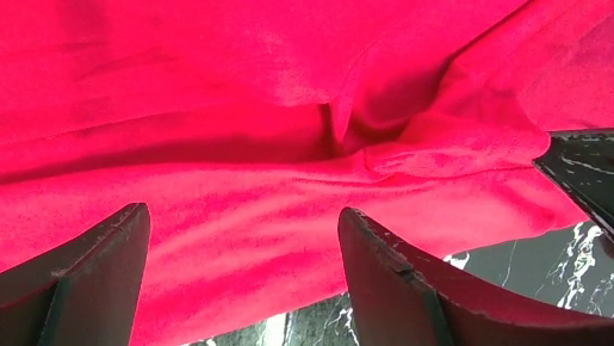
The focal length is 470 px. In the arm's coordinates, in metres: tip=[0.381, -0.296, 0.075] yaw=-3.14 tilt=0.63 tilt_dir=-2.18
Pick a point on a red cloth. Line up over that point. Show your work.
Red cloth: at (254, 53)
Where the gripper would land: (199, 167)
Offset right in the image ≈ 0.023 m
Offset up in the image ≈ 0.045 m
Image right, in the arm's axes = (cos(yaw), sin(yaw)) = (cos(-3.14), sin(-3.14)) = (-1.000, -0.002)
Image up, in the arm's axes = (-sin(yaw), cos(yaw)) = (0.002, -1.000)
Move = offset right × image right + offset up × image up = 0.023 × (-1.000, -0.002) + 0.045 × (0.002, -1.000) = (-0.023, -0.045) m
Goal = tip + move = (0.381, -0.296) + (-0.023, -0.045) = (0.358, -0.341) m
Distance to move = √((-0.023)² + (-0.045)²) = 0.051 m
Lined up before moving (within 0.02 m)? 0.051 ≥ 0.02, so no
